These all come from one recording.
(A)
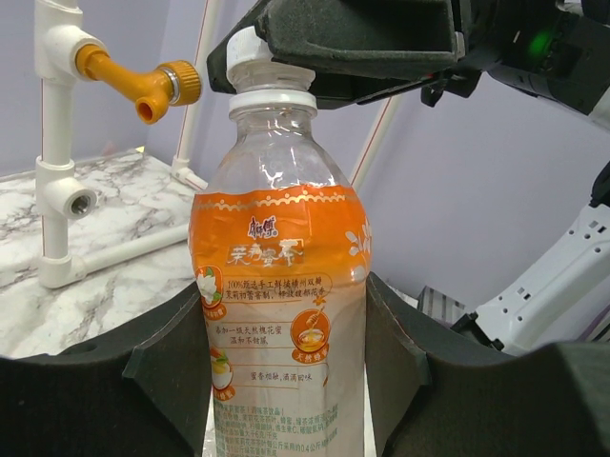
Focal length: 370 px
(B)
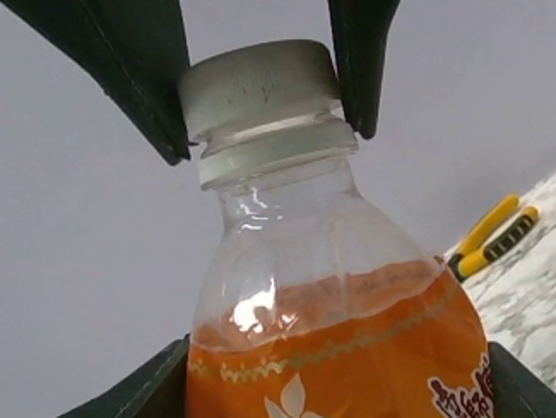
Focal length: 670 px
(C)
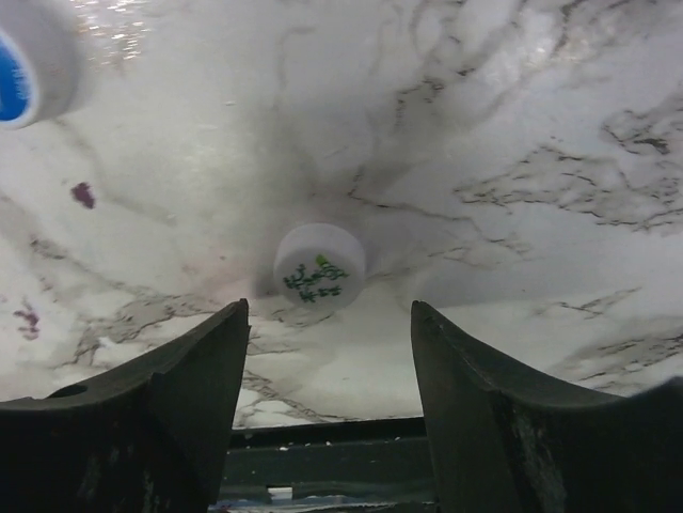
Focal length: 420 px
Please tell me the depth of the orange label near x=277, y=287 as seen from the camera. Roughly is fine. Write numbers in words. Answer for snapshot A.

One hundred five millimetres.

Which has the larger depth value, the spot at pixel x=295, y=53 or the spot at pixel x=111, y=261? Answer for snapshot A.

The spot at pixel x=111, y=261.

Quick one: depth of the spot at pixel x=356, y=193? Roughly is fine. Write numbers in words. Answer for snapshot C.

One hundred thirty millimetres.

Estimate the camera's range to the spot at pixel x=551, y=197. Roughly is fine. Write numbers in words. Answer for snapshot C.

One hundred twenty-four millimetres.

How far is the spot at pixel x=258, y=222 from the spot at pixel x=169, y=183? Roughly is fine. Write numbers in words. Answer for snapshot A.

Seven hundred fifty-nine millimetres.

